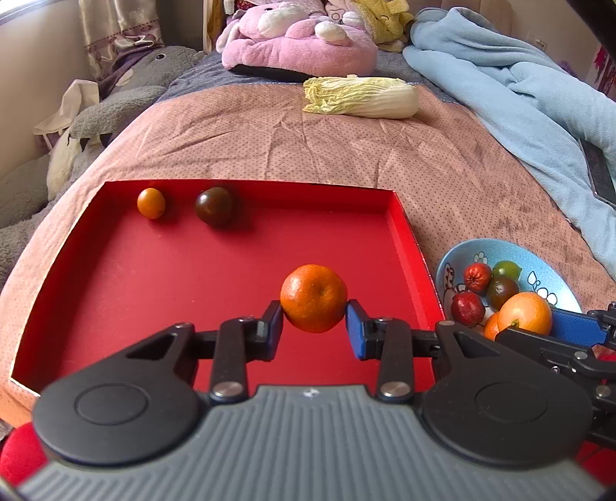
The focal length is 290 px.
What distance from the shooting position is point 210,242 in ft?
0.86

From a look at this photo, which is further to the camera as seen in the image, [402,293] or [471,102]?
[471,102]

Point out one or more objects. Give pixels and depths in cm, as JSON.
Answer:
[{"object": "dark orange mandarin", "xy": [314, 303], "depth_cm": 13.9}, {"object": "dark brownish tomato", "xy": [214, 205], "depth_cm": 25.9}, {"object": "red tray", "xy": [135, 289], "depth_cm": 21.5}, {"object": "small orange fruit", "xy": [151, 203], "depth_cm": 25.9}]

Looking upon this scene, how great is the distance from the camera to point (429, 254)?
28.9cm

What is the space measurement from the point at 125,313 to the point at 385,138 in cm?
41.5

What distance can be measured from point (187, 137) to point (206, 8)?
1.14 meters

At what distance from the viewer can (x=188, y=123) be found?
1.322ft

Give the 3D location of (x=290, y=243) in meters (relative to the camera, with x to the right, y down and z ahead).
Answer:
(-0.021, 0.006, 0.273)

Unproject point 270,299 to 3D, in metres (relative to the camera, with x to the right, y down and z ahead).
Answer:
(-0.035, 0.051, 0.231)

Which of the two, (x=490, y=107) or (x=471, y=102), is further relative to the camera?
(x=471, y=102)

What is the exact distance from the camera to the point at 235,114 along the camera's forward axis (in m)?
0.45

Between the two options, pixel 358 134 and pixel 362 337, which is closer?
pixel 362 337

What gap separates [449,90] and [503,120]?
0.763 ft

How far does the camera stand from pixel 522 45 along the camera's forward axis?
1.584ft

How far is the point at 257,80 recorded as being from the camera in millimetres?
565

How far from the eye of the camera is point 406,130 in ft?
1.48

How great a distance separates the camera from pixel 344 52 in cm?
49.4

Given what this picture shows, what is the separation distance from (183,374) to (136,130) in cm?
47.4
